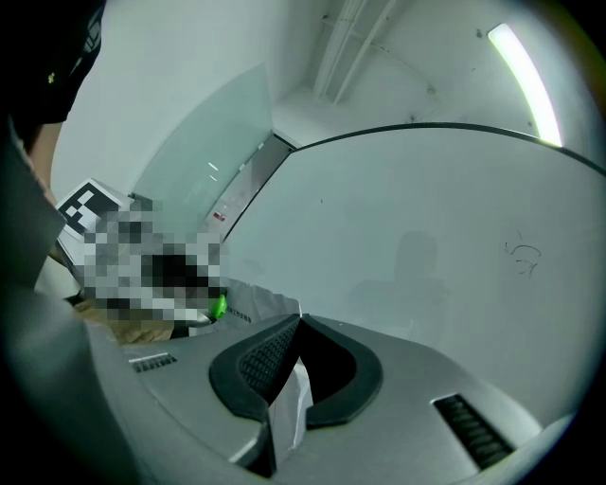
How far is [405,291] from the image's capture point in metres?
0.12

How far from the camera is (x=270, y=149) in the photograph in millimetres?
1637

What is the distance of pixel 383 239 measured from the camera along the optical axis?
6.61 inches

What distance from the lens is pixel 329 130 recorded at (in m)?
1.62

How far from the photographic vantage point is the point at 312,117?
156.4 centimetres

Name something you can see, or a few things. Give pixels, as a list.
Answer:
- faint pen scribble [524,256]

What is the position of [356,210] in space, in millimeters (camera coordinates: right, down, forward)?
(84, -49, 217)

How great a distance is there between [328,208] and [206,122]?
121.8 cm

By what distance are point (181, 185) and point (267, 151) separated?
113.6cm

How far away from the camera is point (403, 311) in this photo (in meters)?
0.12

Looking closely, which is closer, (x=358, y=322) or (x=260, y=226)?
(x=358, y=322)

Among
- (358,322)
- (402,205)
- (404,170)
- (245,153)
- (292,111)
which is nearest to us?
(358,322)

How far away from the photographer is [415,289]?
0.12 metres

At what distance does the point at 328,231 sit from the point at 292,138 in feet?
5.91

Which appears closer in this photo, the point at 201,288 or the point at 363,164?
the point at 201,288

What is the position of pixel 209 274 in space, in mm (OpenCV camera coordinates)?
(-108, 38, 145)

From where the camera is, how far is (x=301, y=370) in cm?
14.0

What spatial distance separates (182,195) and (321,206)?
4.236ft
